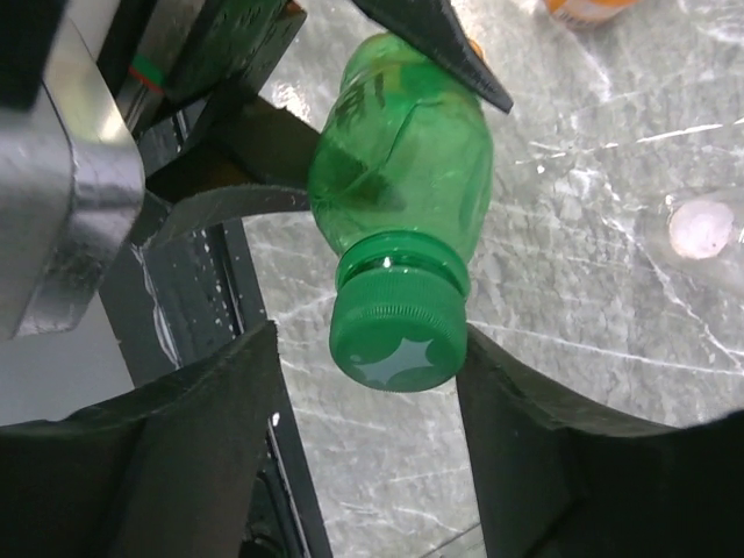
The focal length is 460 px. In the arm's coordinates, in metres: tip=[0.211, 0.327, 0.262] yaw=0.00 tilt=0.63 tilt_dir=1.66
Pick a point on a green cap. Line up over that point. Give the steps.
Green cap: at (401, 340)
Where the gripper would land: (397, 225)
Offset right in the image: about 0.014 m
Offset up in the image: about 0.020 m, ignoring height (the point only appears below the landing spot because of the viewpoint)
Image right, in the arm's axes = (cos(yaw), sin(yaw)) = (cos(0.00), sin(0.00)) = (1.000, 0.000)
Image up, in the arm's axes = (-sin(yaw), cos(yaw)) = (0.000, 1.000)
Move = offset right * image right + offset up * image up = 0.014 * (1.000, 0.000) + 0.020 * (0.000, 1.000) = (0.014, 0.020) m
Goal = tip + move = (0.211, 0.327) + (0.014, 0.020) = (0.225, 0.347) m
Distance to move = sqrt(0.014^2 + 0.020^2) = 0.024 m
Lined up before the move (within 0.02 m)? 0.024 >= 0.02, so no
